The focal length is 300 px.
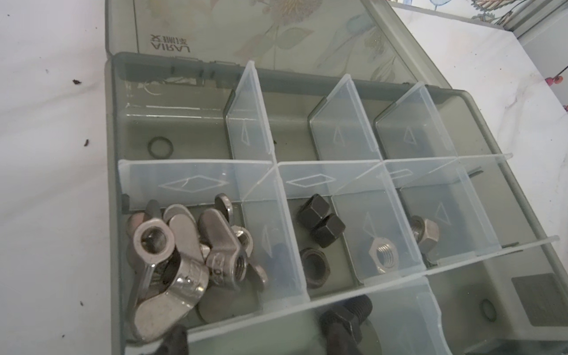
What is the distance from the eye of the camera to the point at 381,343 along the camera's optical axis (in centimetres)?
19.5

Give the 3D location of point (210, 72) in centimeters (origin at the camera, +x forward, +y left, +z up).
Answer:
(17.5, 4.5, 5.9)

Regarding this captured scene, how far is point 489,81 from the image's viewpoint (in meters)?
0.439

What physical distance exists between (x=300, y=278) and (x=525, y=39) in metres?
0.710

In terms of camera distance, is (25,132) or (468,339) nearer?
(25,132)

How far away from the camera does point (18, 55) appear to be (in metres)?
0.171

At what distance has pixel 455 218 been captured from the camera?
22.5 centimetres

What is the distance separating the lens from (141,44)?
0.189 m

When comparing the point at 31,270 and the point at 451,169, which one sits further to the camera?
the point at 451,169

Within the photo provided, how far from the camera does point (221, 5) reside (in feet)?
0.877

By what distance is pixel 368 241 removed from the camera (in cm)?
19.9

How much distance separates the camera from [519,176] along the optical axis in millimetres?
367

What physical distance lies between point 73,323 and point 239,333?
83mm

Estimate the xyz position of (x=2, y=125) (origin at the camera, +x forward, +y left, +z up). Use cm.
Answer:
(15.3, 15.7, 2.7)

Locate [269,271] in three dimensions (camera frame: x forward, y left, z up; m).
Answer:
(0.158, 0.009, -0.046)

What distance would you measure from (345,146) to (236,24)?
0.483 ft

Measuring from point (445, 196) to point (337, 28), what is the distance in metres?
0.200

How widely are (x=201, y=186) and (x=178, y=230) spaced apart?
0.082 feet

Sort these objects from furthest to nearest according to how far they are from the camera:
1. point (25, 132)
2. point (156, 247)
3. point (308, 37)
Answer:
1. point (308, 37)
2. point (25, 132)
3. point (156, 247)

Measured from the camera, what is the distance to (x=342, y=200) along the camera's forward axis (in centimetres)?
21.8

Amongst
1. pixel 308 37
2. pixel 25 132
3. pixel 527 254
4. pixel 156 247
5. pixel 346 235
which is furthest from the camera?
pixel 308 37

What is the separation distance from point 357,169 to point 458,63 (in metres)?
0.333

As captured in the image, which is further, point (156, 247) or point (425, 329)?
point (425, 329)
